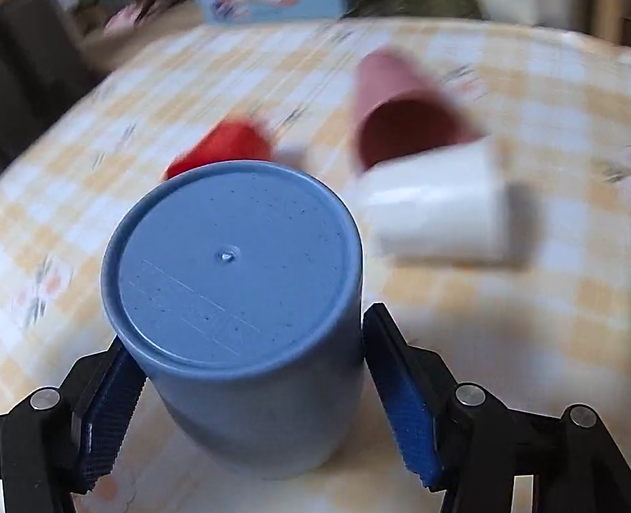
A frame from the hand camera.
what depth is point (x=504, y=138) at 27.2 centimeters
In three-dimensional space, how far apart are the blue cup @ (x=242, y=327) and point (x=565, y=212)? 22.6 centimeters
How far apart are point (x=504, y=138) and point (x=176, y=232) in real space, point to point? 26.0 centimeters
The blue cup @ (x=242, y=327) is how far from the camera? 8.2 centimeters
